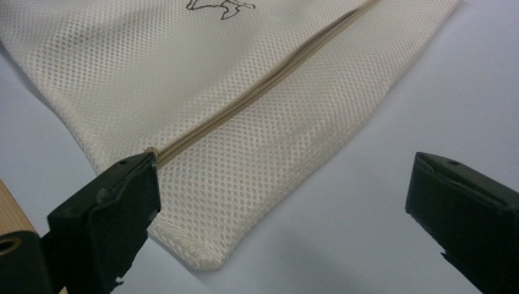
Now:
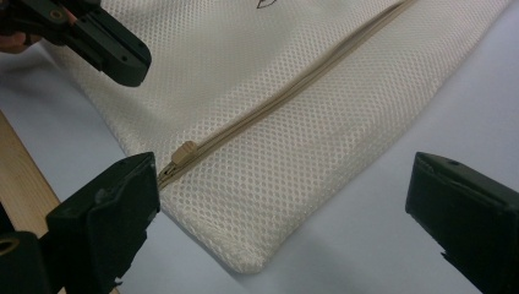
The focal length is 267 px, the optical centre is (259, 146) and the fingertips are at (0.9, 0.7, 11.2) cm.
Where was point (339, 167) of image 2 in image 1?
[296, 164]
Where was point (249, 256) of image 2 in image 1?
[206, 253]
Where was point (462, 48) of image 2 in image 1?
[411, 49]
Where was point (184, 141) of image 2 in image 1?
[146, 148]
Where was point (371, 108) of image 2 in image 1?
[326, 107]
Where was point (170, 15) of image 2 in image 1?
[137, 29]
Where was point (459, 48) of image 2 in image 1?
[409, 49]
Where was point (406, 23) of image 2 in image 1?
[361, 28]
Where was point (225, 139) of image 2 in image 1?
[187, 143]
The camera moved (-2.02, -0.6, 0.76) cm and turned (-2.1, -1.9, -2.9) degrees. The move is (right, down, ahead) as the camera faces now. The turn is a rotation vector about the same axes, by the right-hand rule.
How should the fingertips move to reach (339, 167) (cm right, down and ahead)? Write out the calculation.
In image 1: (296, 164)
Lens distortion: small
Without the rotation = (296, 164) rotated by (2.1, 1.9, 2.9) degrees = (304, 156)
Parallax in x = 304 - 339 = -35 px
Pixels from centre = 304 - 259 = 45 px
Depth = (focal length * move right - pixels from centre * move ahead) / parallax = (267 * (-2.02) - 45 * 0.76) / (-35) = (-539.34 - 34.2) / (-35) = -573.54 / (-35) = 16.4 cm
Right of the camera = (x - centre x) * depth / focal length = (339 - 259) * 16.4 / 267 = 4.9 cm
Down from the camera = (y - centre y) * depth / focal length = (167 - 146) * 16.4 / 267 = 1.3 cm
From the fingertips = (right, down, depth) - fingertips = (4.9, 1.3, 16.4) - (0.9, 0.7, 11.2) = (4.0, 0.6, 5.2) cm
Is that point where the fingertips would close? no
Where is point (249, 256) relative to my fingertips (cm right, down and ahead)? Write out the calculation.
In image 1: (206, 253)
Lens distortion: small
Without the rotation = (206, 253) rotated by (2.1, 1.9, 2.9) degrees = (211, 239)
Parallax in x = 211 - 249 = -38 px
Pixels from centre = 211 - 259 = -48 px
Depth = (focal length * move right - pixels from centre * move ahead) / parallax = (267 * (-2.02) - (-48) * 0.76) / (-38) = (-539.34 - (-36.48)) / (-38) = -502.86 / (-38) = 13.2 cm
Right of the camera = (x - centre x) * depth / focal length = (249 - 259) * 13.2 / 267 = -0.5 cm
Down from the camera = (y - centre y) * depth / focal length = (256 - 146) * 13.2 / 267 = 5.4 cm
From the fingertips = (right, down, depth) - fingertips = (-0.5, 5.4, 13.2) - (0.9, 0.7, 11.2) = (-1.4, 4.7, 2.0) cm
Is that point where the fingertips would close? no
